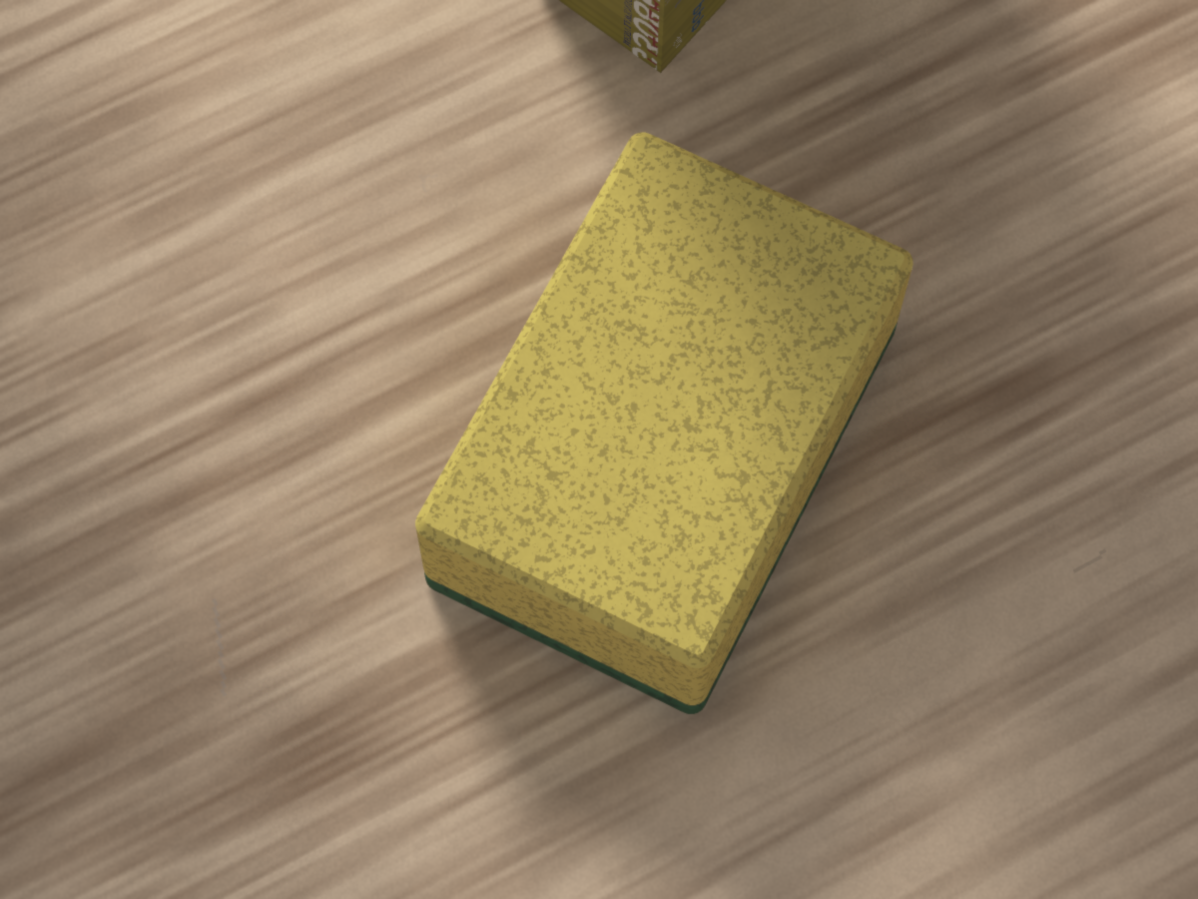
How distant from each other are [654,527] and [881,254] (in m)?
0.073

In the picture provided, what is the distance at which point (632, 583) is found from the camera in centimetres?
50.7

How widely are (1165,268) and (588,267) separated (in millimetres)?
129

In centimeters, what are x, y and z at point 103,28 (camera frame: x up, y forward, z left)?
(9.3, 59.0, 10.9)

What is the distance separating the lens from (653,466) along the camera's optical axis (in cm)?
51.5

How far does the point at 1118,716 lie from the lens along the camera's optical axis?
53.5 centimetres

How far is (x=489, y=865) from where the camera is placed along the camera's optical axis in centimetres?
52.4

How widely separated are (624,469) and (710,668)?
4.2cm

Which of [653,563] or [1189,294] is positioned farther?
[1189,294]

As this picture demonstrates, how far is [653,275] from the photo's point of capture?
52.9cm

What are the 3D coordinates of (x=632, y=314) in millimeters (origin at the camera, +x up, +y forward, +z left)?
(27, 526, -7)

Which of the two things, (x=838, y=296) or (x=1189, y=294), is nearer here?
(x=838, y=296)

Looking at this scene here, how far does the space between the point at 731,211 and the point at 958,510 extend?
0.079 metres

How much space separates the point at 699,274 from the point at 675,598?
0.068 metres

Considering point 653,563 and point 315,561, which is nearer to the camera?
point 653,563

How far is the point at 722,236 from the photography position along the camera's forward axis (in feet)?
1.747

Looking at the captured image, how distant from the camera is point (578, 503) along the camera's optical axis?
51.2 centimetres

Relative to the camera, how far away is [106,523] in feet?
1.801

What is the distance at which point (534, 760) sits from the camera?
1.744ft

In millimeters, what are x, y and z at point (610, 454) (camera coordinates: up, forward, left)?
(-1, 516, -2)

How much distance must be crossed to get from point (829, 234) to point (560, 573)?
0.292ft
